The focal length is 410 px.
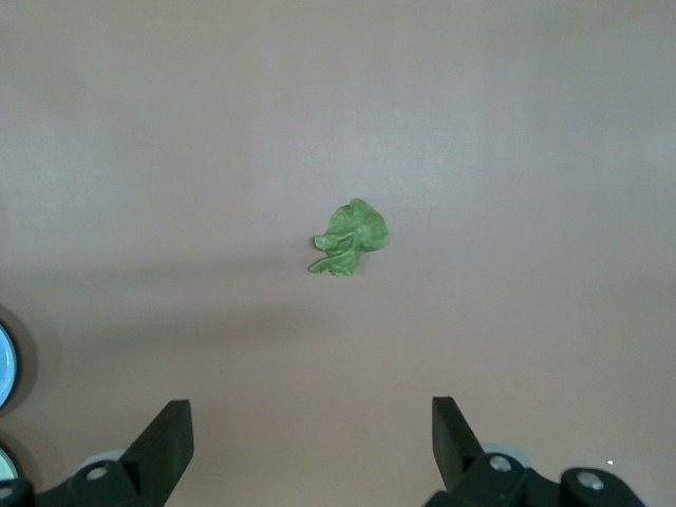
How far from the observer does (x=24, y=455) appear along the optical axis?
632 millimetres

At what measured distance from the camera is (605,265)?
63.3 cm

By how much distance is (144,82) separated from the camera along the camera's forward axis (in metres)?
0.57

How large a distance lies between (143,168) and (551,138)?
60.1 cm

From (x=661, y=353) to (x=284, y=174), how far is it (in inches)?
26.18

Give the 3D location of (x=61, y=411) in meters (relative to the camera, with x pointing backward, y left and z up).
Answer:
(-0.626, 0.431, -0.242)

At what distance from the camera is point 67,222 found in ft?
1.93

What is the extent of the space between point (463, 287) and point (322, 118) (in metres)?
0.33

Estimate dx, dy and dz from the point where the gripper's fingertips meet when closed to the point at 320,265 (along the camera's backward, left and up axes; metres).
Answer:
(-0.450, 0.019, 0.044)

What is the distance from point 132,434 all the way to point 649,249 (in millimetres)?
859

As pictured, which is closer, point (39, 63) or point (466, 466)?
point (466, 466)

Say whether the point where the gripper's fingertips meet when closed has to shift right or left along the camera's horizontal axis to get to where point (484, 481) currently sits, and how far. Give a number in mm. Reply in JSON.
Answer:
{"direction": "right", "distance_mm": 46}

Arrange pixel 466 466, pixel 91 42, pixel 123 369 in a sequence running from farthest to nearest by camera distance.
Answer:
pixel 123 369, pixel 91 42, pixel 466 466

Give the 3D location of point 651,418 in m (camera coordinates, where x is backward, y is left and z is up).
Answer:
(-0.671, -0.514, -0.271)

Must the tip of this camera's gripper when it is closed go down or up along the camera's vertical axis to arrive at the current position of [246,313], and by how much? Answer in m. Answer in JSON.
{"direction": "down", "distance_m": 0.028}

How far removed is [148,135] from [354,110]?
0.30m

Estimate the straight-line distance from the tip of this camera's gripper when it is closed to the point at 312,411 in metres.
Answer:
0.52

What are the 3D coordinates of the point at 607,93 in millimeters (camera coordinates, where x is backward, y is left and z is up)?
(-598, -395, 239)

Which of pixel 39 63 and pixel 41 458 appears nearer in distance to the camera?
pixel 39 63

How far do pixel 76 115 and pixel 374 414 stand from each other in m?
0.63

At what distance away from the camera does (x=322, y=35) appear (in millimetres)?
571

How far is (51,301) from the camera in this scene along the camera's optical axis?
60.3 centimetres

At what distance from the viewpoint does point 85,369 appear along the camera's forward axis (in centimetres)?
61.9

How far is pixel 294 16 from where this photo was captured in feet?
1.86

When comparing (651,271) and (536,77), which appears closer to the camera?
(536,77)

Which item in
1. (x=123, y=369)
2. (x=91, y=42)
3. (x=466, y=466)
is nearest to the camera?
(x=466, y=466)

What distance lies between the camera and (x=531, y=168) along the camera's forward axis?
608 millimetres
